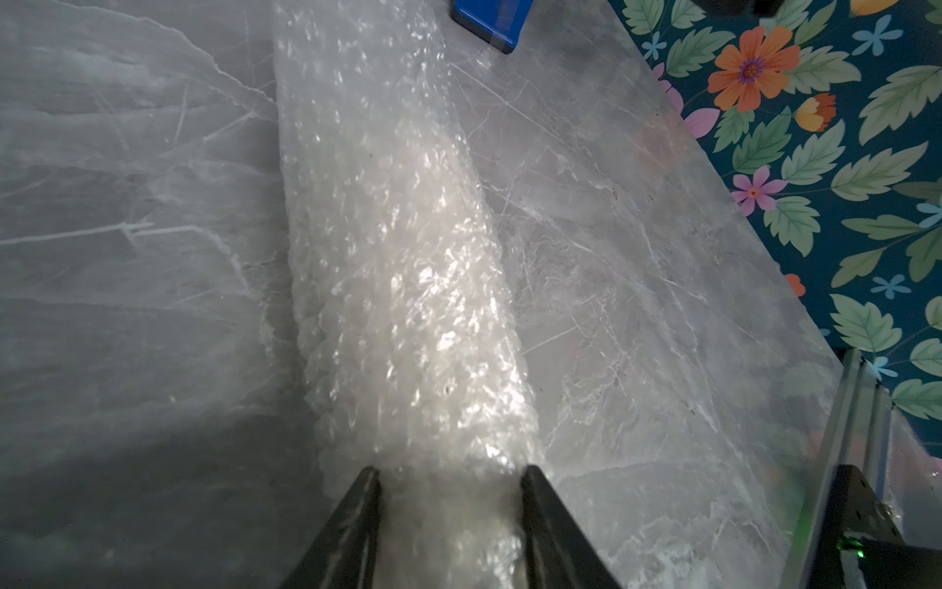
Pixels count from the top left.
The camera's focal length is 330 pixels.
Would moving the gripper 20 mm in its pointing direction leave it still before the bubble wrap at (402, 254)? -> Yes
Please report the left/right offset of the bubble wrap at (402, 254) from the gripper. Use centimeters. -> 1.7 cm left
